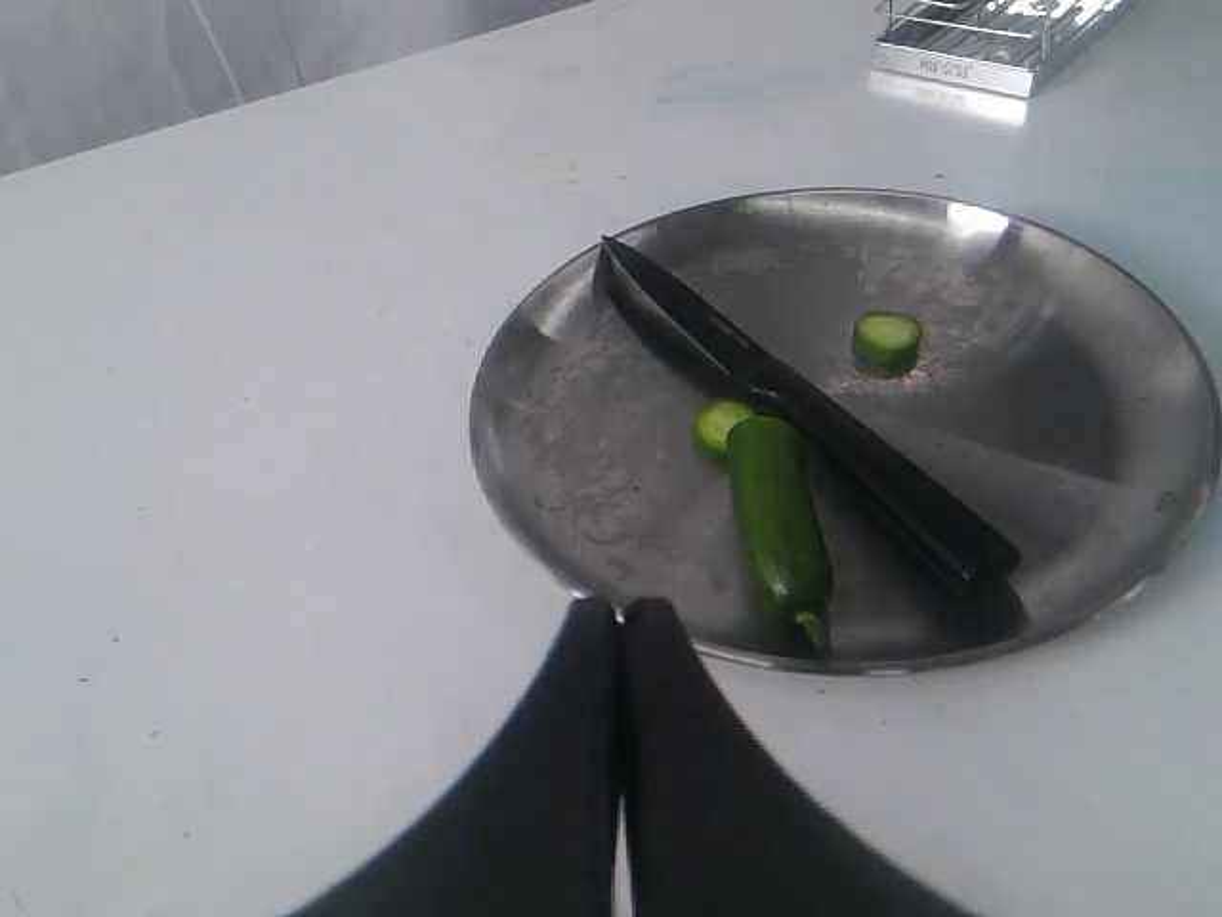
[request] How wide is the vegetable, so I know how far to open the claw? (in inches)
[reply] 0.9 in
[request] Could you work out the distance between the plate at (575, 461) and the vegetable at (781, 512)? (in inches)
[reply] 3.2 in
[request] Give me the range from the camera to the vegetable. (in inches)
[reply] 11.0 in
